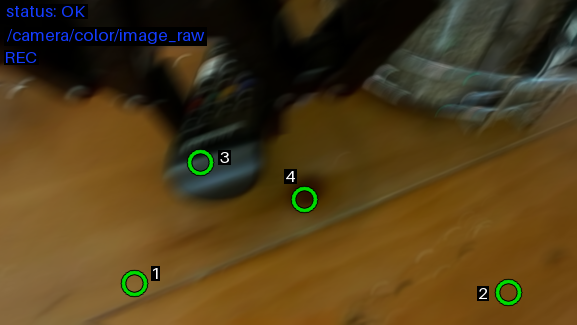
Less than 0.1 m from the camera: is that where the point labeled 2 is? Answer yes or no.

No.

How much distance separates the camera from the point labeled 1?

0.138 m.

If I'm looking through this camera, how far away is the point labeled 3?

0.133 m.

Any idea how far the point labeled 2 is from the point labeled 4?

0.095 m.

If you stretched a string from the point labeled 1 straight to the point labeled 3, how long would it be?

0.058 m.

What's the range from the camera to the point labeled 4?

0.167 m.

